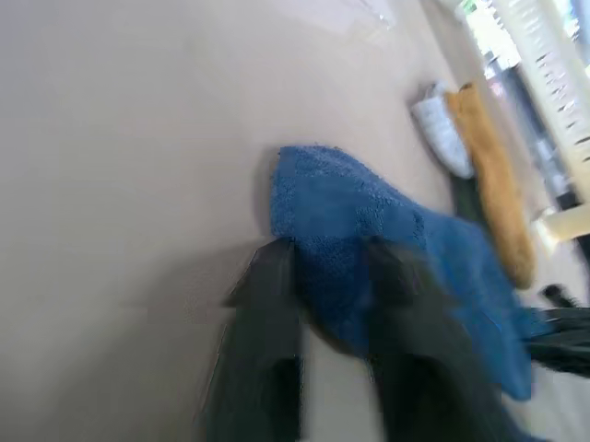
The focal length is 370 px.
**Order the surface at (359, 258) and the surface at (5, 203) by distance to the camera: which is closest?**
the surface at (5, 203)

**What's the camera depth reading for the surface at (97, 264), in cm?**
about 7.5 cm

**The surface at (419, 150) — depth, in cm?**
about 22.5 cm

